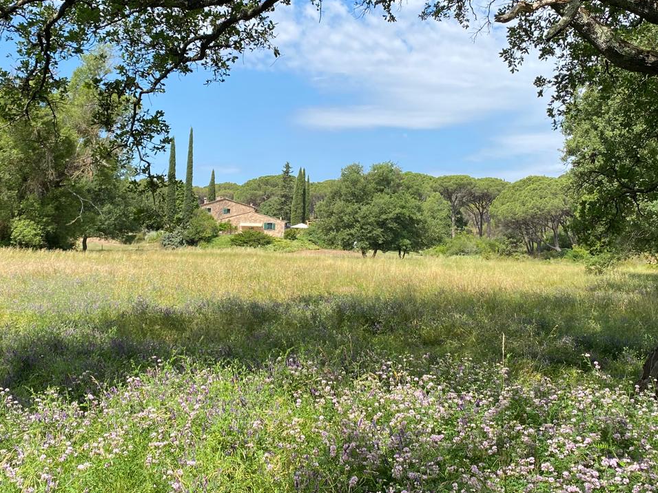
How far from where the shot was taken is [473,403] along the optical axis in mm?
5484

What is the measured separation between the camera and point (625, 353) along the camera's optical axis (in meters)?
8.46

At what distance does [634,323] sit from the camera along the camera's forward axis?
11505 millimetres

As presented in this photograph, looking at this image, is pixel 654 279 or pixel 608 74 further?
pixel 654 279

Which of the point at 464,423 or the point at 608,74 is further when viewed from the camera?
the point at 608,74

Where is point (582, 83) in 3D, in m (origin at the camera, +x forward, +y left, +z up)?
(9.55, -4.77, 3.10)

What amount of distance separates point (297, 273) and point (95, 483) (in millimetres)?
17216

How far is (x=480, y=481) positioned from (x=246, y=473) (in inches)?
68.8

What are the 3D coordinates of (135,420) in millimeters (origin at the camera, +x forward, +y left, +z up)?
(4859, 1782, -1570)

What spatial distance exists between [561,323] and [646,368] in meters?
4.01

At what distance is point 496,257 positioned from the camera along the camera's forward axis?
50157mm

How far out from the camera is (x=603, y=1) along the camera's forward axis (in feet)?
22.2

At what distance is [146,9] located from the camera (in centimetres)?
635

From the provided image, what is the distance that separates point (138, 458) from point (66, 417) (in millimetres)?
1082

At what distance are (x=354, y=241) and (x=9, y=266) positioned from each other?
2904 cm

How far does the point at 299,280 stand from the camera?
18.2 meters

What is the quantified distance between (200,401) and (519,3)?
4.96 m

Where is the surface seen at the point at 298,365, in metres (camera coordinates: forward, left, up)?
(6.77, 0.40, -1.50)

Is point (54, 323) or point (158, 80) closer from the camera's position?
point (158, 80)

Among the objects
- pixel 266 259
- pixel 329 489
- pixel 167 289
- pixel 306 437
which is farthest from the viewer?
pixel 266 259

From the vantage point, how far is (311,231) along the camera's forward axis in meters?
71.3

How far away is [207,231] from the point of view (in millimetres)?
73024

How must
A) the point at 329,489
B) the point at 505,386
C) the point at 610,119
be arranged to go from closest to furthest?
1. the point at 329,489
2. the point at 505,386
3. the point at 610,119
